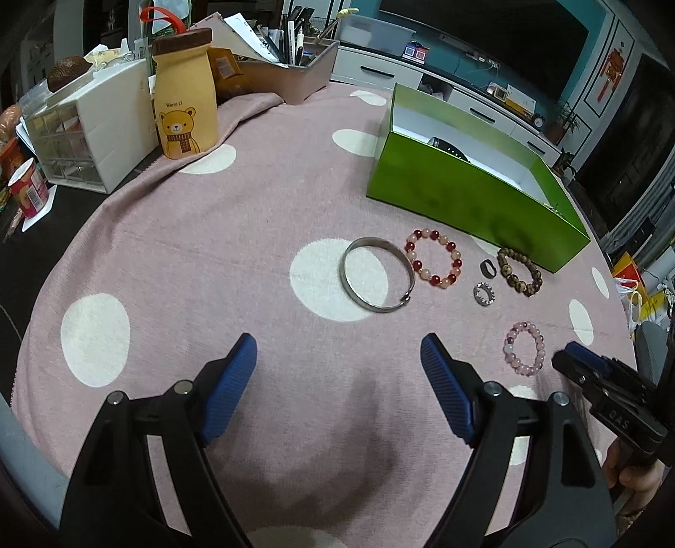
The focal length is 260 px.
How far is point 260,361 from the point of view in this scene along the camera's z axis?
0.141 metres

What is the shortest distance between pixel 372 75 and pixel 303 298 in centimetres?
182.0

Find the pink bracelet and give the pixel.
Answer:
(525, 348)

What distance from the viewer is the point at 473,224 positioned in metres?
0.236

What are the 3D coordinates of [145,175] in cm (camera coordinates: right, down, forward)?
(-17.7, -8.4, 18.0)

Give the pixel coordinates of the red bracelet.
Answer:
[433,263]

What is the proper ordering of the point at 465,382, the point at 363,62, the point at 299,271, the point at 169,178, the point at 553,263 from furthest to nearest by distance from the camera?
1. the point at 363,62
2. the point at 553,263
3. the point at 169,178
4. the point at 299,271
5. the point at 465,382

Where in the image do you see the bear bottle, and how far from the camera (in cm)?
(186, 92), 17.3 cm

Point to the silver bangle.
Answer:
(376, 274)

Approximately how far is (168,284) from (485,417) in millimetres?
190

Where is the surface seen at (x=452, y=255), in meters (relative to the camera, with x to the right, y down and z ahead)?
(0.105, -0.011, 0.222)

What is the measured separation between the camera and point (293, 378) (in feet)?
0.460

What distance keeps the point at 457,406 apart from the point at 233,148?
29.4 cm

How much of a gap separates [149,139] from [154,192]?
3.69 inches

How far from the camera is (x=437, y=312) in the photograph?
0.610ft

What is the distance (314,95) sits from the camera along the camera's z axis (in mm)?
380

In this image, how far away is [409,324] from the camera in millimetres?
176

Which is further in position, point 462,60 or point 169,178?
point 462,60

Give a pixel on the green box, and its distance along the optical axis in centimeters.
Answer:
(464, 202), 21.9 centimeters

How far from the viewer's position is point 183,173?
21.2cm

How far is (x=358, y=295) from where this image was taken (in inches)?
6.92
